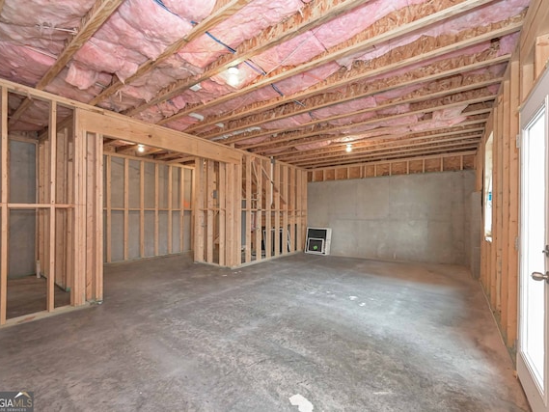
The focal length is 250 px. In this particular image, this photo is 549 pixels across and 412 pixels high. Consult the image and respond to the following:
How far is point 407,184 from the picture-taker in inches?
264

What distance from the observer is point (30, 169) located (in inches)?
200

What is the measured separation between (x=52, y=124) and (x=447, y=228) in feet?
25.9

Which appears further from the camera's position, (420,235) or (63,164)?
(420,235)

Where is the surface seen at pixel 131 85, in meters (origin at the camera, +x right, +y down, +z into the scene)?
(-1.73, -1.46, 3.12)

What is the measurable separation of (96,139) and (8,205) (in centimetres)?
130

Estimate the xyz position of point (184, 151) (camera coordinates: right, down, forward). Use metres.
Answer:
(-1.69, -1.05, 4.85)

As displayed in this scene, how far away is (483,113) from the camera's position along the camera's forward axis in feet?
12.3

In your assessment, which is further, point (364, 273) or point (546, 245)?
point (364, 273)

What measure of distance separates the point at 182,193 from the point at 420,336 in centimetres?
687

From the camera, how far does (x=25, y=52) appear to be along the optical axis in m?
2.56

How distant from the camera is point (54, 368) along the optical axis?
2.10 meters

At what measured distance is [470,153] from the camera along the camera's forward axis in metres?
6.07

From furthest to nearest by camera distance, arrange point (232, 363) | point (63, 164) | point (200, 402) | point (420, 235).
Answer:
point (420, 235)
point (63, 164)
point (232, 363)
point (200, 402)

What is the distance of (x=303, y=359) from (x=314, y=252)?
5.82 meters

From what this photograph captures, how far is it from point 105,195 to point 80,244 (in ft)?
9.86

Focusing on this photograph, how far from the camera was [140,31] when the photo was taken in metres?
2.20

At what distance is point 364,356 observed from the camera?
2.22 meters

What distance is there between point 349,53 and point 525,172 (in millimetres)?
1745

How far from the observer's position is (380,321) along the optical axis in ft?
9.64

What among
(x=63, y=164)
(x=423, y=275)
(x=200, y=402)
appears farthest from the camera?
(x=423, y=275)

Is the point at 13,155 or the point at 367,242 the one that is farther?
the point at 367,242

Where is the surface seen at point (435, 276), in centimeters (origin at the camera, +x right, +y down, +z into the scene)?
(330, 144, 506)
